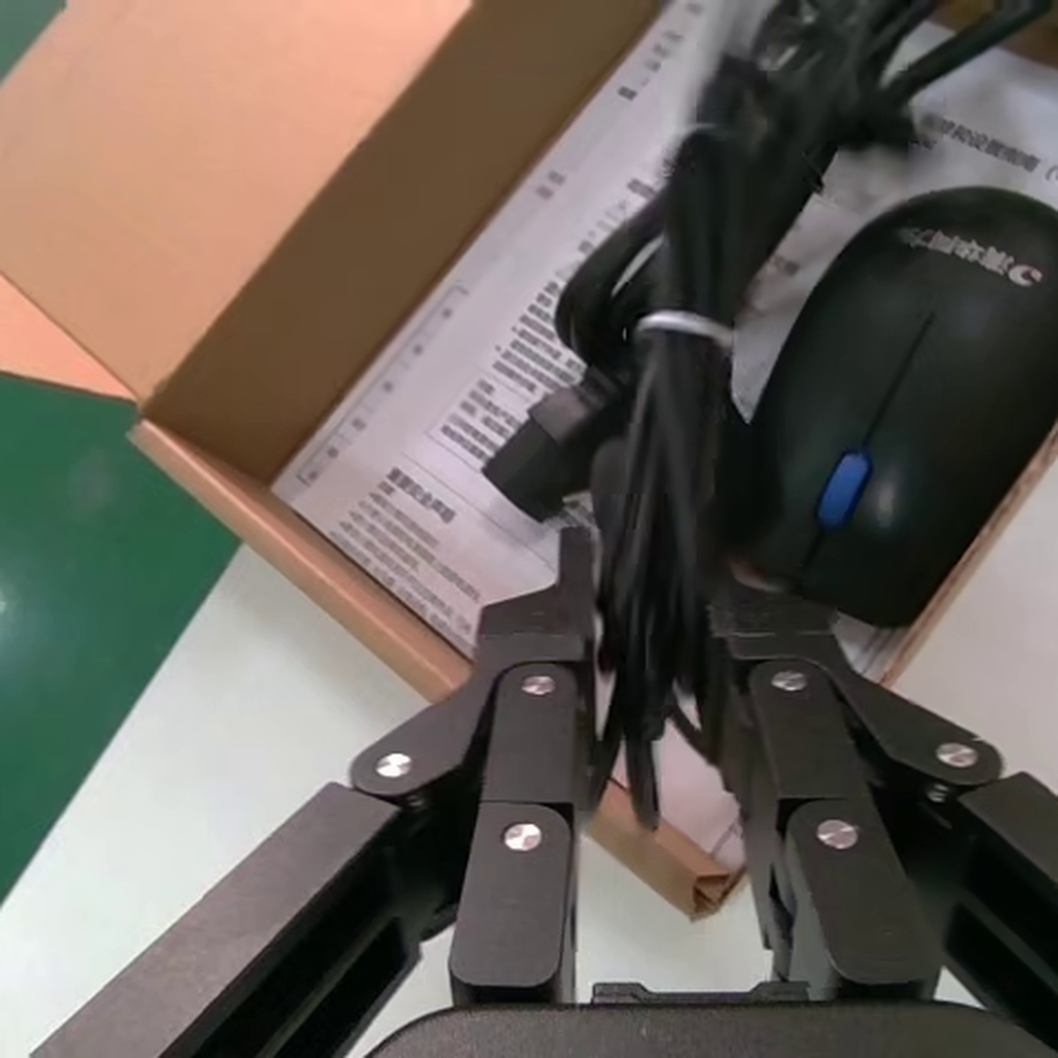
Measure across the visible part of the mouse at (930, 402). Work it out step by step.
Real size ≈ 5.8 cm
Endpoints: (794, 328), (1030, 457)
Size in the image = √((1030 − 794)² + (457 − 328)²) = 269 px
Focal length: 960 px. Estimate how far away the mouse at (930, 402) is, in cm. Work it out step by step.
Depth = focal length × real size ÷ size in the image = 960 × 5.8 ÷ 269 = 20.7 cm
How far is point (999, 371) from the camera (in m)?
0.198
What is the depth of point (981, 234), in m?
0.205
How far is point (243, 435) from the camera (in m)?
0.263
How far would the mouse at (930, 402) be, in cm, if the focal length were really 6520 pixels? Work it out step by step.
Depth = focal length × real size ÷ size in the image = 6520 × 5.8 ÷ 269 = 140.6 cm
